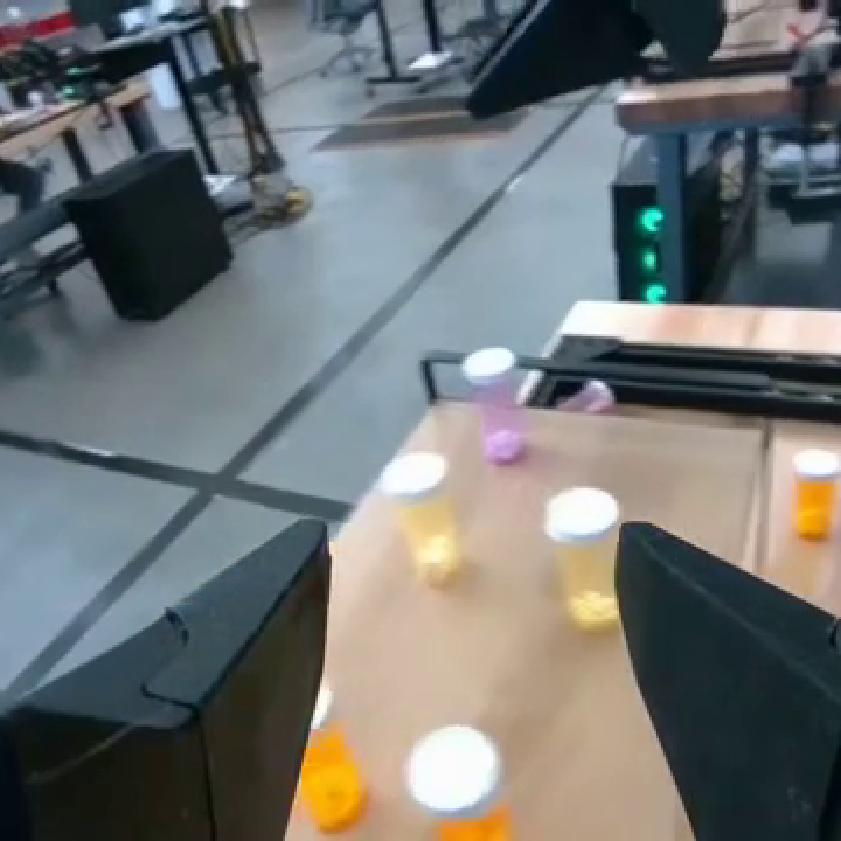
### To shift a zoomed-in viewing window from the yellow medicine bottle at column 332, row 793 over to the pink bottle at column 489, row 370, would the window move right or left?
Right

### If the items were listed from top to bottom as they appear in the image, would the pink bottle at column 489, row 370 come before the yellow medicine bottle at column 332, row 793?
Yes

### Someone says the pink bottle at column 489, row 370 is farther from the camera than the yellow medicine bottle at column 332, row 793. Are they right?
Yes

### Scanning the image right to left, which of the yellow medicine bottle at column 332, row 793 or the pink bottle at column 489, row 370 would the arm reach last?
The yellow medicine bottle

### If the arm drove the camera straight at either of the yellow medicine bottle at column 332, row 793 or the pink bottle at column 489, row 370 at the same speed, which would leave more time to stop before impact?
The pink bottle

